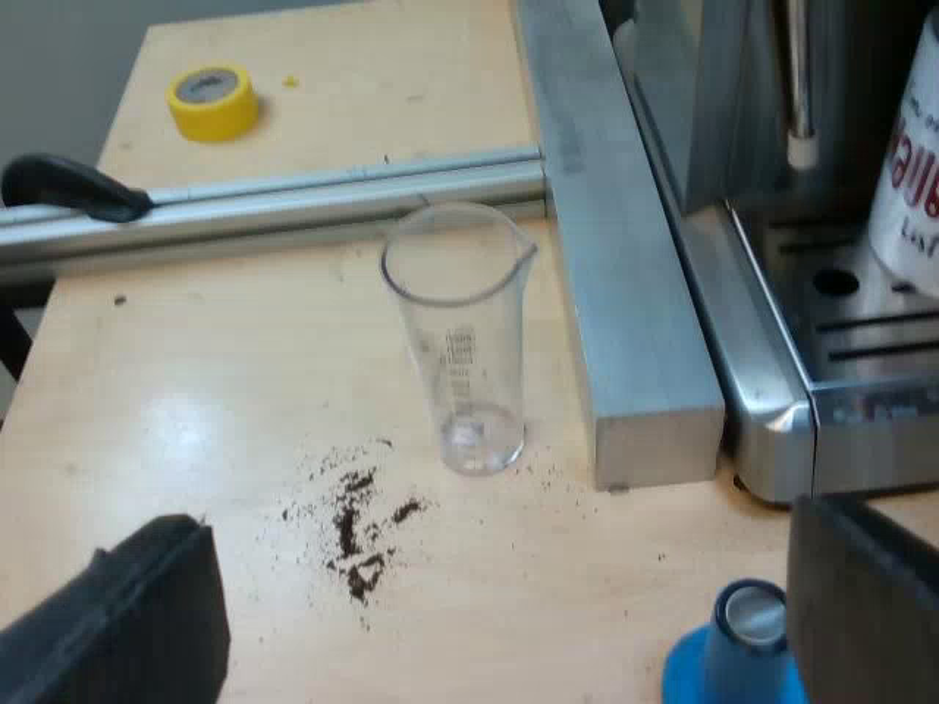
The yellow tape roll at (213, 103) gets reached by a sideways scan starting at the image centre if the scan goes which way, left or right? left
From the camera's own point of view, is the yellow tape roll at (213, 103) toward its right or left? left
